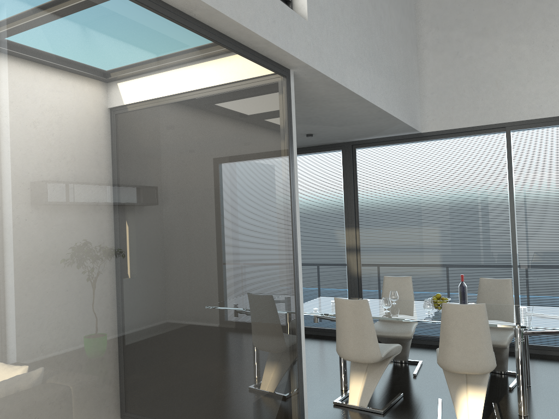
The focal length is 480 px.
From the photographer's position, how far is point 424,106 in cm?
617

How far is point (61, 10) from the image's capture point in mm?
1775

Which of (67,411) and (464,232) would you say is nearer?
(67,411)

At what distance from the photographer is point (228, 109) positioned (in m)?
2.68

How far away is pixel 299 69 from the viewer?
3365mm

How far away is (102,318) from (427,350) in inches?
193

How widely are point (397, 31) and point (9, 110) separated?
4.66 metres

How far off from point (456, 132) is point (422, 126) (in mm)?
424

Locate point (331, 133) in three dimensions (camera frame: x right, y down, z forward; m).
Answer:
(0.64, -0.94, 5.96)

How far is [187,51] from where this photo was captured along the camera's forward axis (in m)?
2.40

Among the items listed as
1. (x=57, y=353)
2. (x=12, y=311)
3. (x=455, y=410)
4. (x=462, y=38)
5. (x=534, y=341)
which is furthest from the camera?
(x=462, y=38)

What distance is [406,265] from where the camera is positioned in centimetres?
629

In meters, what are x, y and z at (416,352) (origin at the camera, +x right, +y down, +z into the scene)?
(1.65, 1.72, 5.84)

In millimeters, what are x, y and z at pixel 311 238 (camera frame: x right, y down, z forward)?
(467, 420, 6956)

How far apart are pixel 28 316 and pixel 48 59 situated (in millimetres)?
895

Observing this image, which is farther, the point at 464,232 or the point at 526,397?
the point at 464,232

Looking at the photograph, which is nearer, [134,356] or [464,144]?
[134,356]

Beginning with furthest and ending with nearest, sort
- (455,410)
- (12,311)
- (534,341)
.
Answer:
(534,341), (455,410), (12,311)

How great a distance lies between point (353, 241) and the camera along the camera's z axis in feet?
21.8

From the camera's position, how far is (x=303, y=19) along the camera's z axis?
10.6 ft

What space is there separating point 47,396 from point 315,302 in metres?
3.88

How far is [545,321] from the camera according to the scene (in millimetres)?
3972

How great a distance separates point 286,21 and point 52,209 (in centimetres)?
195
